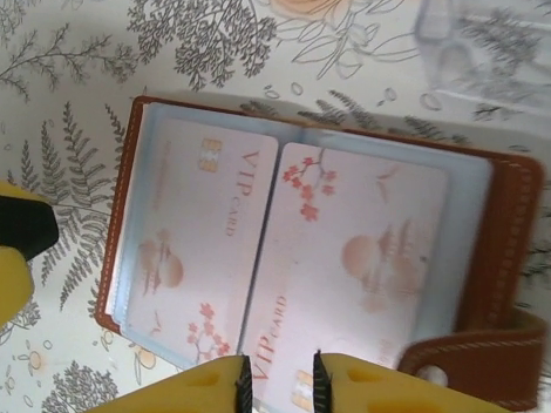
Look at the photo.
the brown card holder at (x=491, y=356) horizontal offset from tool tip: right by 0.051 m
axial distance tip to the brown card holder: 0.014 m
